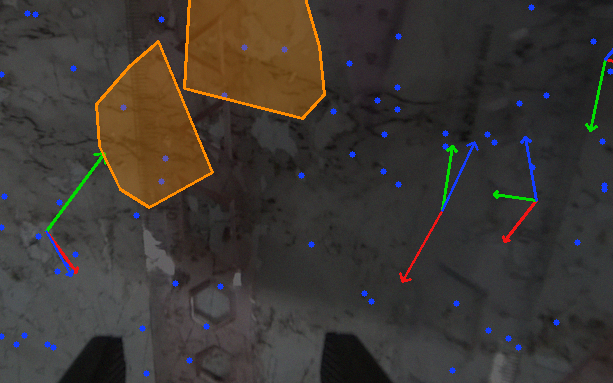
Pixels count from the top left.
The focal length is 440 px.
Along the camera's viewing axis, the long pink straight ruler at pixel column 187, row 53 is 107 millimetres out.
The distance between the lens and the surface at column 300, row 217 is 122 millimetres.
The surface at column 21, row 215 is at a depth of 117 millimetres.
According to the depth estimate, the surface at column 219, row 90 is 110 millimetres from the camera.
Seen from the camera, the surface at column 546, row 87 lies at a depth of 115 millimetres.
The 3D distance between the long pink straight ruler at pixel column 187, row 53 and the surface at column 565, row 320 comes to 116 millimetres.
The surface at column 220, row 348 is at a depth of 132 millimetres.
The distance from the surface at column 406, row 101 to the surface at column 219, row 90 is 47 millimetres.
